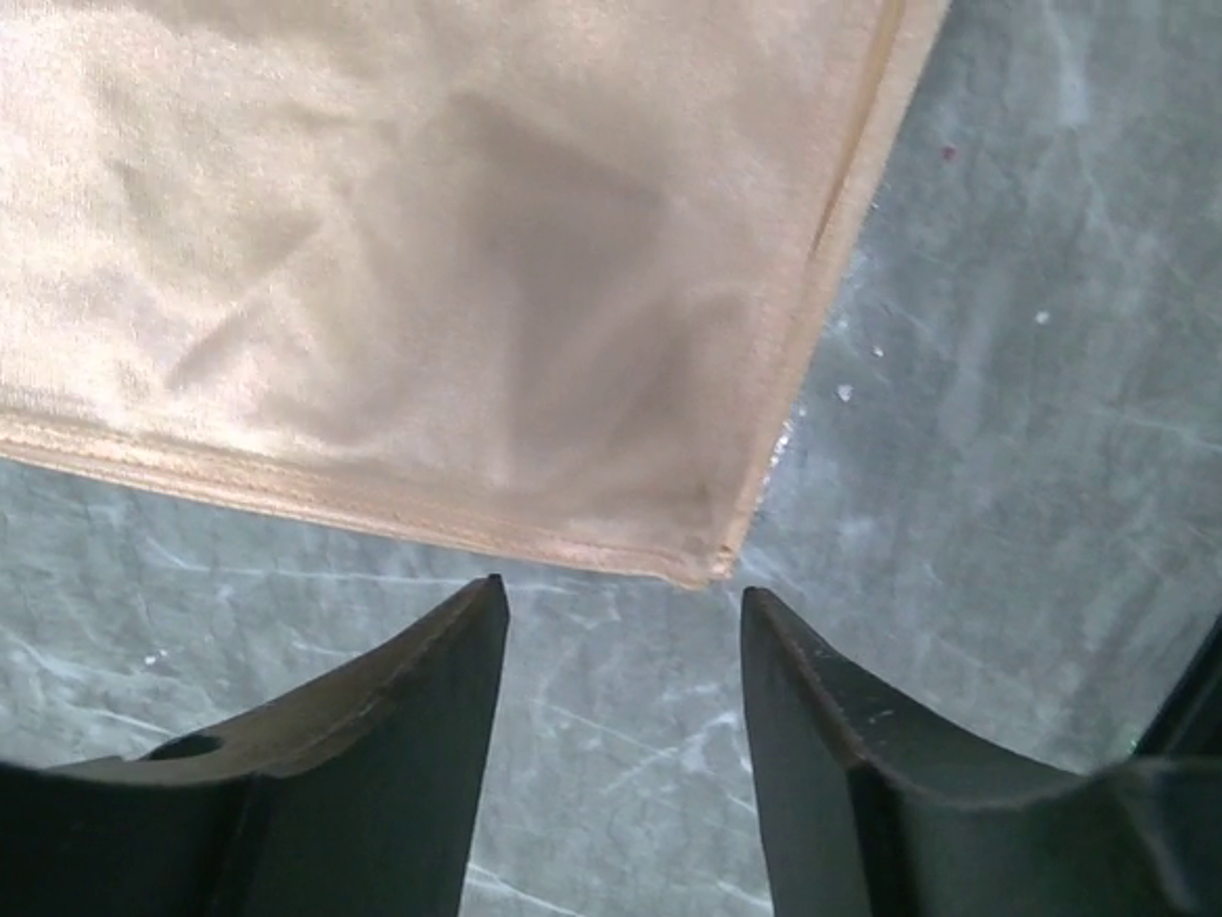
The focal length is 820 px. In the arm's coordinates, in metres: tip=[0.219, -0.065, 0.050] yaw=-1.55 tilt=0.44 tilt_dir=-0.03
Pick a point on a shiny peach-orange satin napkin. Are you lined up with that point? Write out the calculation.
Shiny peach-orange satin napkin: pixel (469, 273)
Where the gripper would land: (626, 500)
Error right in the image ≈ -0.032 m
Error up in the image ≈ 0.052 m
Image right, in the arm's axes = (cos(yaw), sin(yaw)) = (cos(-1.55), sin(-1.55)) = (0.021, -1.000)
Image up, in the arm's axes = (-sin(yaw), cos(yaw)) = (1.000, 0.021)
Move = error right × image right + error up × image up = -0.032 × (0.021, -1.000) + 0.052 × (1.000, 0.021) = (0.051, 0.033) m
Goal = tip + move = (0.219, -0.065) + (0.051, 0.033) = (0.270, -0.032) m
Distance to move = √(0.051² + 0.033²) = 0.061 m
Lined up (within 0.02 m)? 0.061 ≥ 0.02, so no
